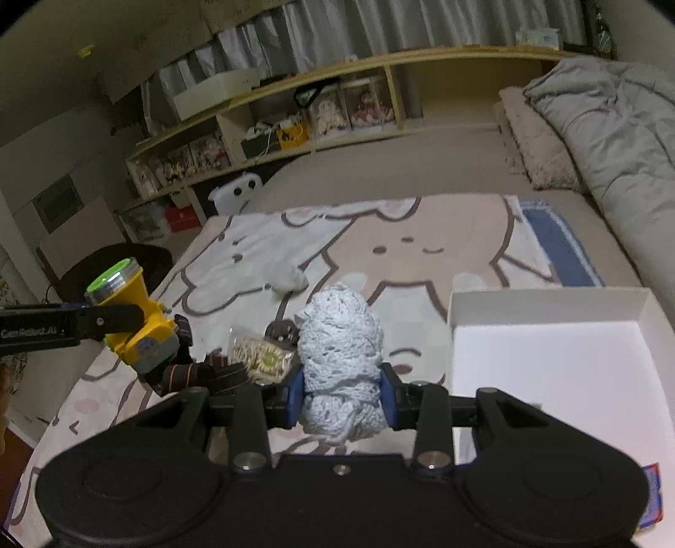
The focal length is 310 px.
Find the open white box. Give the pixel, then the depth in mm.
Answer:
(548, 363), 279 mm

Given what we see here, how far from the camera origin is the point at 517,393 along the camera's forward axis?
267mm

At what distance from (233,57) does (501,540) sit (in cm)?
168.1

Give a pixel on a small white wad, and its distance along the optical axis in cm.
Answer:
(288, 276), 45.0 cm

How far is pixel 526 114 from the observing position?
62.2 cm

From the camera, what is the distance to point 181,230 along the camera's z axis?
1.539m

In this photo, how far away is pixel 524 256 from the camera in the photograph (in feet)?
1.311

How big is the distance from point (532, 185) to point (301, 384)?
71.7cm

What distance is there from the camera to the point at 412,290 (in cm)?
42.4

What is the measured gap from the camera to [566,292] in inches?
11.34

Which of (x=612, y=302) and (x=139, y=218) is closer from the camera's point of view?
(x=612, y=302)

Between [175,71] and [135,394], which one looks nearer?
[135,394]

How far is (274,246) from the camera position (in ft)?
1.966

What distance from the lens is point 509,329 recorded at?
1.075 ft

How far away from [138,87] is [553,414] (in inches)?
97.85

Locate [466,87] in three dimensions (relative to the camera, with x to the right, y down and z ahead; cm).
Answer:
(49.0, -83.3, 99.7)

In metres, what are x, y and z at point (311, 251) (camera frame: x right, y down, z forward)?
(-0.059, -0.075, 0.554)

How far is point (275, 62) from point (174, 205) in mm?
916

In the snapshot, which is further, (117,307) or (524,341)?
(524,341)
